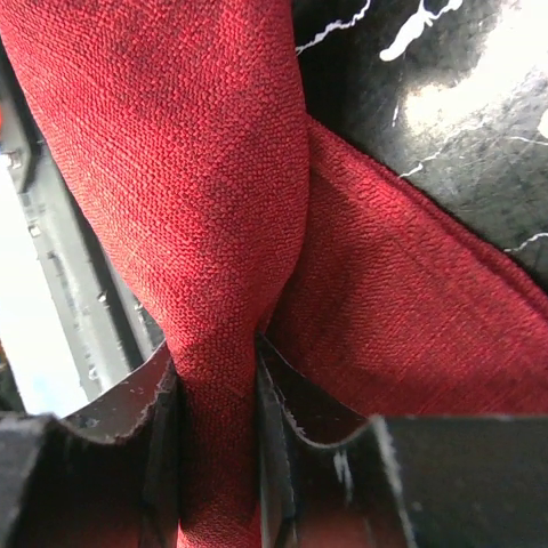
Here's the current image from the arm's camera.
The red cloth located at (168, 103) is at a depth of 3.5 inches.
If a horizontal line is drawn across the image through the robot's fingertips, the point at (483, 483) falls below it.
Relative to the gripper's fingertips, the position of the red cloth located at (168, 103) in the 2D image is higher.
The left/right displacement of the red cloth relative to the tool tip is 0.4 inches to the left.
